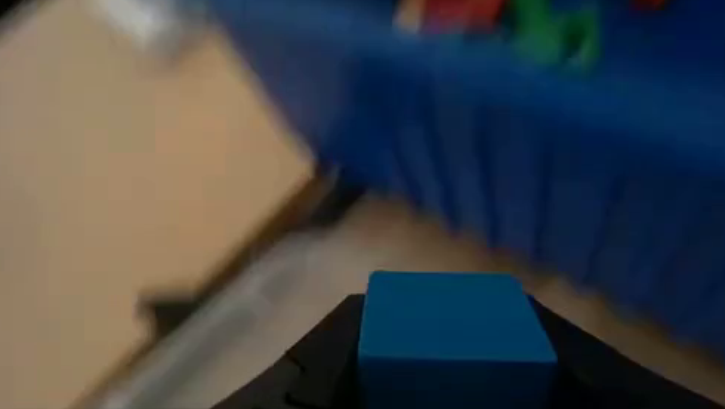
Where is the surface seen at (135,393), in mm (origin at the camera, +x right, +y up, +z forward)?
(-111, -92, 236)

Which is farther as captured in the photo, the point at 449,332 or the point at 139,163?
the point at 139,163

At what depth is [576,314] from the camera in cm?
31.3

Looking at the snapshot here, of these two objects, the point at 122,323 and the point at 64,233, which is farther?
the point at 64,233

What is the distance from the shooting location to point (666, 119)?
140 mm

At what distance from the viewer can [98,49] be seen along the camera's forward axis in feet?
2.348

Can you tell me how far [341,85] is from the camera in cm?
24.9

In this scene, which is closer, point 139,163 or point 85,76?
point 139,163

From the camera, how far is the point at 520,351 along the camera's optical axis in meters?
0.072

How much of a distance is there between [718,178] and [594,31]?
1.035 ft

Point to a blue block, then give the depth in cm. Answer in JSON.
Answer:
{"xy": [457, 351], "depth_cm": 7.3}

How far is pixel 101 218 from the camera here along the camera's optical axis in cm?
53.4

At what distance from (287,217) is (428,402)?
1.311ft

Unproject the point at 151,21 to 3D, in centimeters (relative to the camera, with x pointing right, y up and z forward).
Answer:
(-26.6, 23.1, 63.8)

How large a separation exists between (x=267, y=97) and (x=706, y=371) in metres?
0.340

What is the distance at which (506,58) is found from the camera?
16.9cm

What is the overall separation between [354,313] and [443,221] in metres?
0.279

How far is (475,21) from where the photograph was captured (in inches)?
16.71
